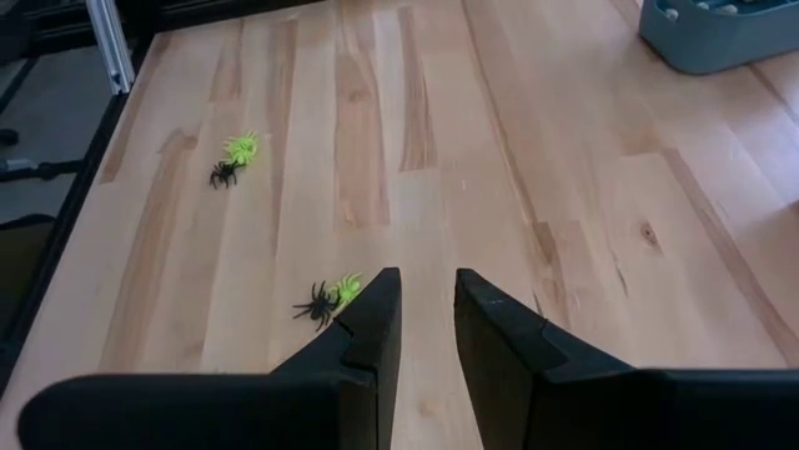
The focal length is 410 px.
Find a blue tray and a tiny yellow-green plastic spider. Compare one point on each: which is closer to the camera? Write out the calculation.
Blue tray: pixel (708, 39), depth ≈ 30.1 cm
Tiny yellow-green plastic spider: pixel (240, 145), depth ≈ 36.4 cm
Comparison: 30.1 < 36.4
Closer to the camera: blue tray
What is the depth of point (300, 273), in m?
0.289
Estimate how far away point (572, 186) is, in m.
0.295
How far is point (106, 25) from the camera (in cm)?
43.0
